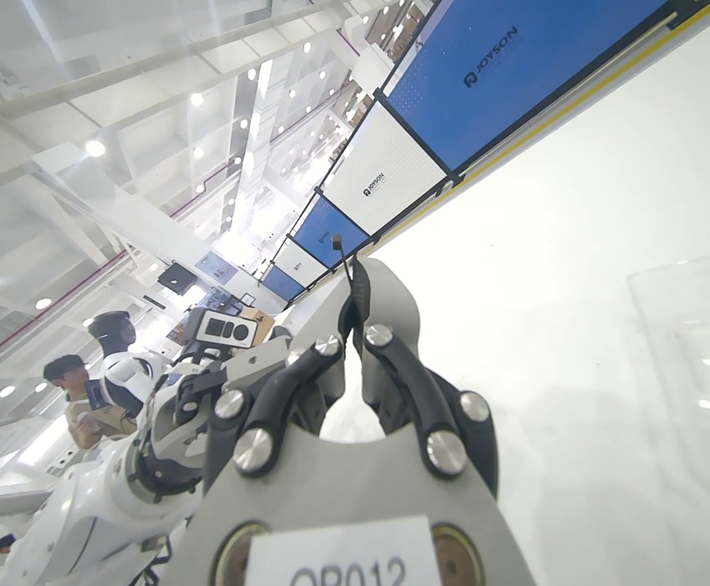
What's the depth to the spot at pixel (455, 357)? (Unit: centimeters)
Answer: 24.7
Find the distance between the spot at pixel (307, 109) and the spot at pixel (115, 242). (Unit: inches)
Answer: 240.1
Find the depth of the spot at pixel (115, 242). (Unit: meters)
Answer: 5.778
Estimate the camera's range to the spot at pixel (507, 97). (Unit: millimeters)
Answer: 1845
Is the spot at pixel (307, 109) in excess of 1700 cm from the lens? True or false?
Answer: False.
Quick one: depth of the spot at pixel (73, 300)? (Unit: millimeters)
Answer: 5302
